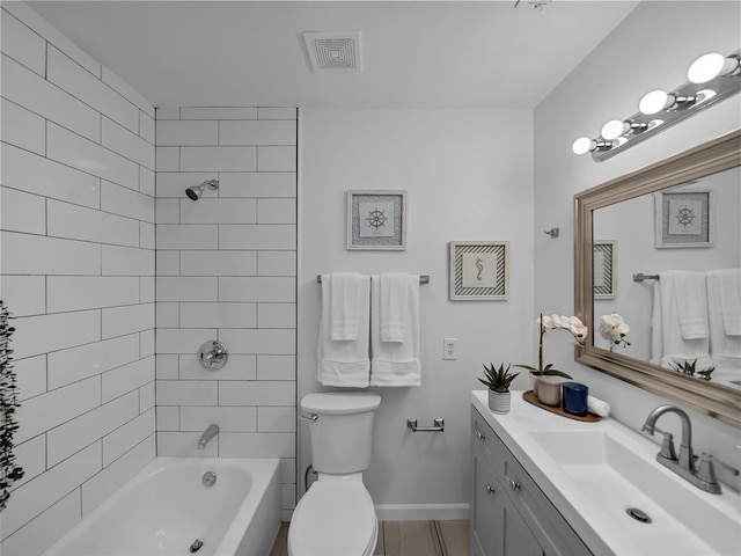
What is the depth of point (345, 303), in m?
1.685
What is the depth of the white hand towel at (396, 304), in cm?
169.1
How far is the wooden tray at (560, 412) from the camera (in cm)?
130.0
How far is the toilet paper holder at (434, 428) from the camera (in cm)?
175.3
